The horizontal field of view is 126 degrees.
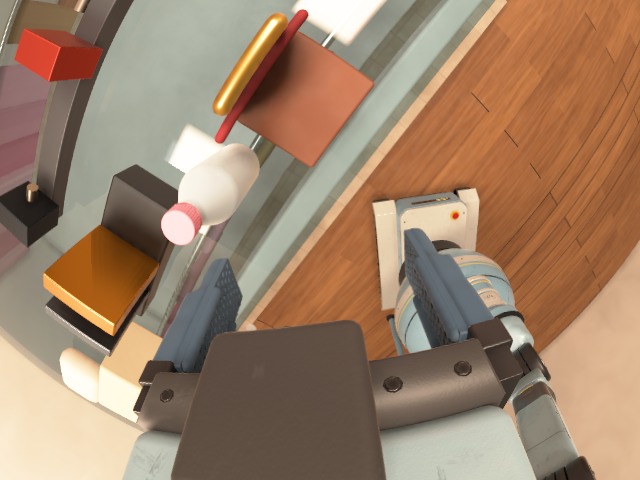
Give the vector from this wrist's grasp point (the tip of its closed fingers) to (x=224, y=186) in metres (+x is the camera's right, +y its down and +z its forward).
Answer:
(-0.097, -0.069, 0.129)

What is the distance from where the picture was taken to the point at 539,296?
70.80 inches

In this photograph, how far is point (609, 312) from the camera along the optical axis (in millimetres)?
1664

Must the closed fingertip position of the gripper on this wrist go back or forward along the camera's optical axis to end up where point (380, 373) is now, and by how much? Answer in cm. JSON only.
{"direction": "back", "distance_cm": 9.3}

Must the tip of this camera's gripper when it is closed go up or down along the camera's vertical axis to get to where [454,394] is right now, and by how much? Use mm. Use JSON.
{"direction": "down", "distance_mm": 21}

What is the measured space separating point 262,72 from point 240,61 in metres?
0.03

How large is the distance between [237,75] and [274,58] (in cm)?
4.2

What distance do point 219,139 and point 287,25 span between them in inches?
4.43

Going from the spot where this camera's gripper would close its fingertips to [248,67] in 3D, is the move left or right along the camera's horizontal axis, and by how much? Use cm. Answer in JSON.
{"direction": "left", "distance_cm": 5.1}

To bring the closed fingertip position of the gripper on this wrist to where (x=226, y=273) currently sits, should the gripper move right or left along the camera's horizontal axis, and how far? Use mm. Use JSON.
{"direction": "left", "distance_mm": 48}

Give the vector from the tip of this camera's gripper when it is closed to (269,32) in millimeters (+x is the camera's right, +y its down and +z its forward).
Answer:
(-35, -162, 11)

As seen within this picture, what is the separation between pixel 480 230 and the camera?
1.52 m

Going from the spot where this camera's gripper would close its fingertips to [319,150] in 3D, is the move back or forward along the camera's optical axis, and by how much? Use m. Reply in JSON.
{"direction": "forward", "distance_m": 0.203}

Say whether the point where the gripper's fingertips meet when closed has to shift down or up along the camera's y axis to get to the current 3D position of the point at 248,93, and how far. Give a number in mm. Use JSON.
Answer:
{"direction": "up", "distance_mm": 136}

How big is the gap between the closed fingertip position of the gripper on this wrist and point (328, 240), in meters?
1.38

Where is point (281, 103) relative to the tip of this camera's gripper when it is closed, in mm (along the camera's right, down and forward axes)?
(-46, -182, 173)

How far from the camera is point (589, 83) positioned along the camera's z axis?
1.05 m

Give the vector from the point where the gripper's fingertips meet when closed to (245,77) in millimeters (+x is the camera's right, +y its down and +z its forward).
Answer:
(-54, -133, 29)

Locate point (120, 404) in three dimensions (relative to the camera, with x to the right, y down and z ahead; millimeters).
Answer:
(-489, 403, 517)

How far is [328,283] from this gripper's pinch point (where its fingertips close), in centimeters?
153.1
